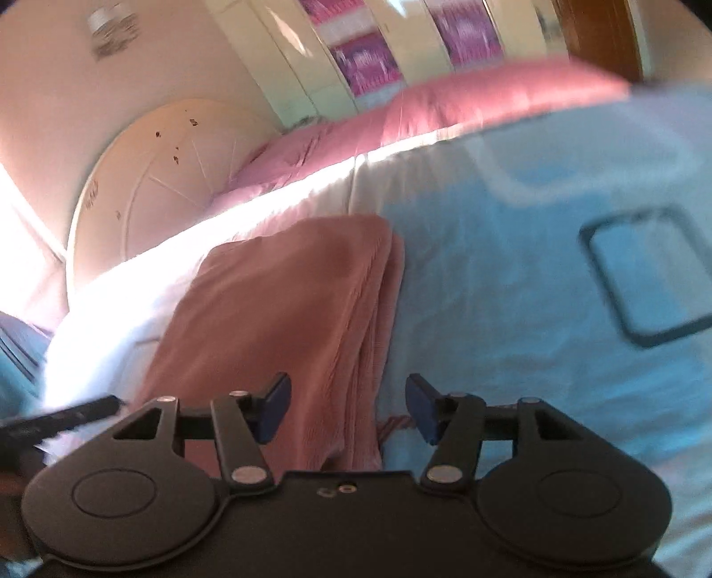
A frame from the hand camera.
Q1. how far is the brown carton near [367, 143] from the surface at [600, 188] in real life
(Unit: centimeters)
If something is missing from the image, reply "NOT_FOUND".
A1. NOT_FOUND

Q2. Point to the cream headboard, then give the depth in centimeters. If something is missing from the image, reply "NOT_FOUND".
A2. [156, 178], 120.8 centimeters

